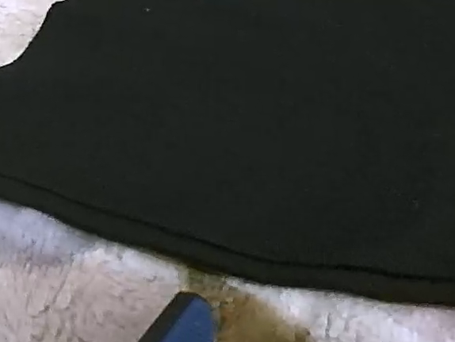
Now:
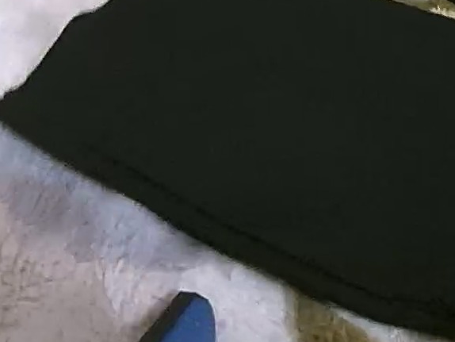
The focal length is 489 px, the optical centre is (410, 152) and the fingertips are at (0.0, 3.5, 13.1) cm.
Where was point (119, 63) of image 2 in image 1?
[27, 101]
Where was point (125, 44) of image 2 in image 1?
[33, 84]
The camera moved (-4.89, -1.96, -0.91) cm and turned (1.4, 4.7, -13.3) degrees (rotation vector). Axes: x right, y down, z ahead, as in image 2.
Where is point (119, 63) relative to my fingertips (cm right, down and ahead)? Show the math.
Match in image 1: (27, 101)
Lens distortion: too large to triangulate
Depth by eye ~ 13.7 cm
Right of the camera ~ -9.5 cm
Down from the camera ~ -2.9 cm
Offset = (right, down, depth) - fingertips = (-9.5, -2.9, 13.7) - (0.0, 3.5, 13.1) = (-9.5, -6.4, 0.6) cm
Between the fingers? no
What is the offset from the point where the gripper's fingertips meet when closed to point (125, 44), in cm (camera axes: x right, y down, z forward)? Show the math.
Match in image 1: (33, 84)
Lens distortion: too large to triangulate
Depth by eye ~ 14.3 cm
Right of the camera ~ -9.7 cm
Down from the camera ~ -3.7 cm
Offset = (right, down, depth) - fingertips = (-9.7, -3.7, 14.3) - (0.0, 3.5, 13.1) = (-9.7, -7.2, 1.2) cm
Between the fingers? no
